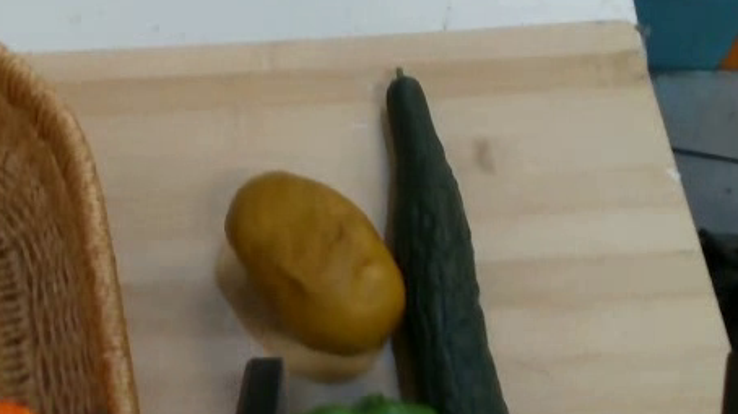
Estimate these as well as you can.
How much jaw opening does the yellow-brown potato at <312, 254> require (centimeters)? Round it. About 5 cm
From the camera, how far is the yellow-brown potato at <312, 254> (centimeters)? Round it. About 39 cm
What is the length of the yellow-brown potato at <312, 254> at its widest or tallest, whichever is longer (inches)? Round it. About 3 in
